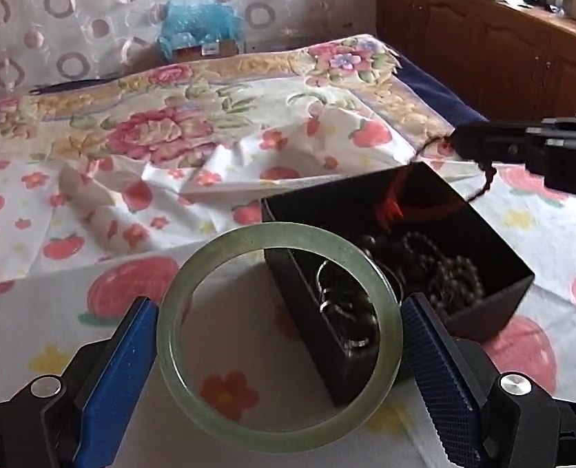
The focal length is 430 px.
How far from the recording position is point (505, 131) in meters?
0.180

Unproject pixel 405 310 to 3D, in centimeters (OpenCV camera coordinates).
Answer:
(3.4, 2.2, 11.9)

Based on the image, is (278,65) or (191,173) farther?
(278,65)

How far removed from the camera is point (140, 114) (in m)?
1.085

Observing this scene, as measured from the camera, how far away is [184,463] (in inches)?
7.83

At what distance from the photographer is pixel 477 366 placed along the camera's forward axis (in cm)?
8.6

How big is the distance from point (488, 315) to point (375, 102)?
3.276ft

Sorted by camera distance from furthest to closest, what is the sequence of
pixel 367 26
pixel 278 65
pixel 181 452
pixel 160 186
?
1. pixel 367 26
2. pixel 278 65
3. pixel 160 186
4. pixel 181 452

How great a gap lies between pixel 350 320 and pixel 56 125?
1103mm

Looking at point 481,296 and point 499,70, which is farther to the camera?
point 499,70

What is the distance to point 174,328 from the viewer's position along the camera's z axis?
0.401 feet

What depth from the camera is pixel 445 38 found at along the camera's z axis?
1664 millimetres

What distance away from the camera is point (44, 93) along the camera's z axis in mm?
1143

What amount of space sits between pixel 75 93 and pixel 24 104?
0.562 feet

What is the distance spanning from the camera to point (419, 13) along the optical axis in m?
1.765

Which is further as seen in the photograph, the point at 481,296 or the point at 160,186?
the point at 160,186

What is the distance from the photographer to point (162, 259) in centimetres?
30.9

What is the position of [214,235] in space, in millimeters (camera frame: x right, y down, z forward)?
(-127, 4, 729)

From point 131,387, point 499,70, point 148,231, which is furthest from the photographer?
point 499,70

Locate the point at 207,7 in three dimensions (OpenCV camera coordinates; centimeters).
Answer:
(-38.0, -106.5, 177.1)

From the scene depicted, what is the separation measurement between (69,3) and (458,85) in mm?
1799

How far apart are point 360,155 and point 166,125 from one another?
0.535m

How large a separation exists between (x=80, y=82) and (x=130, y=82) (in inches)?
8.57
